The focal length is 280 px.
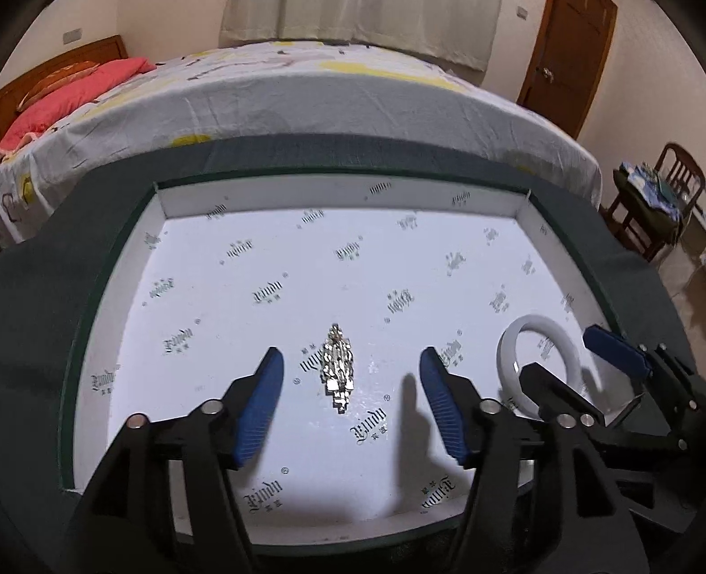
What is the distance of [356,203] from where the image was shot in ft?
0.67

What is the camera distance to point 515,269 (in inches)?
7.52

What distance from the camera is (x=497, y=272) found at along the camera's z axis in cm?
18.6

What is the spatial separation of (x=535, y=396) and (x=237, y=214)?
221 millimetres

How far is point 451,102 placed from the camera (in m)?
0.33

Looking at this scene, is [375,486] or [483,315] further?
[483,315]

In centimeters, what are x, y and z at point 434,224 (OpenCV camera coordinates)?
(6.5, -5.0, 20.8)

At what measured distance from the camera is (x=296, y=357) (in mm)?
131

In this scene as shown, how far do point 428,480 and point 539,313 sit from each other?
139mm

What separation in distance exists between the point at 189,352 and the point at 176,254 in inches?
3.02

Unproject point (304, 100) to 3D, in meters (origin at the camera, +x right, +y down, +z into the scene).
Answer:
(-0.068, -0.263, 0.321)

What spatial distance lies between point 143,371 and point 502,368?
0.650ft

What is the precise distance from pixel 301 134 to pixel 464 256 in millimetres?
278

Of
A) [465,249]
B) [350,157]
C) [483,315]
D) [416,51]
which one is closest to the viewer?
[483,315]

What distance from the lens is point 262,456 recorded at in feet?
0.33

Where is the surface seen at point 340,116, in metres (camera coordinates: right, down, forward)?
(-0.018, -0.242, 0.338)

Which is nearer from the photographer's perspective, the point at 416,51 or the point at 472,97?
the point at 472,97

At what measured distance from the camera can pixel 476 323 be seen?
156 millimetres

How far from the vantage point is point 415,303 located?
16.0 centimetres

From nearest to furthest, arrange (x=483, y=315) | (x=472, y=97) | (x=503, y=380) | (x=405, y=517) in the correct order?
(x=405, y=517) → (x=503, y=380) → (x=483, y=315) → (x=472, y=97)

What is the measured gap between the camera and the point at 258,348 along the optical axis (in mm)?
131

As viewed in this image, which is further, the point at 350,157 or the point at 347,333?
the point at 350,157

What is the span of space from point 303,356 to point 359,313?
0.04m
